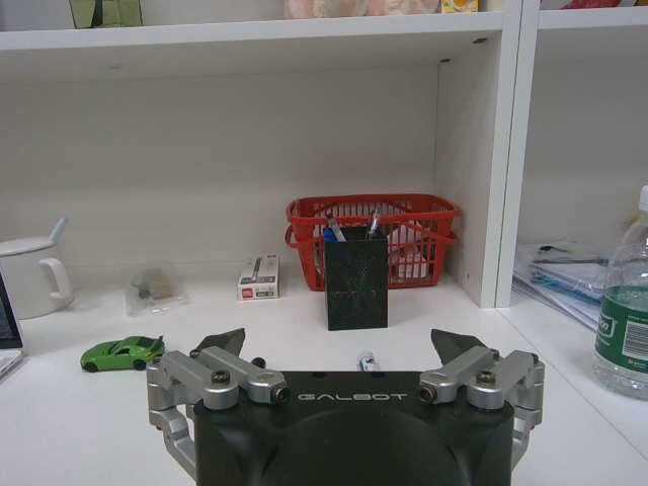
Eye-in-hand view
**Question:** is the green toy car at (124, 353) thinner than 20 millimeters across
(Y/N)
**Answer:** N

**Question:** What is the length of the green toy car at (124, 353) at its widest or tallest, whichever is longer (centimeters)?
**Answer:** It comes to about 8.6 centimeters.

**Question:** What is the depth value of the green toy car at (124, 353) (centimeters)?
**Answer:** Depth: 40.4 centimeters.

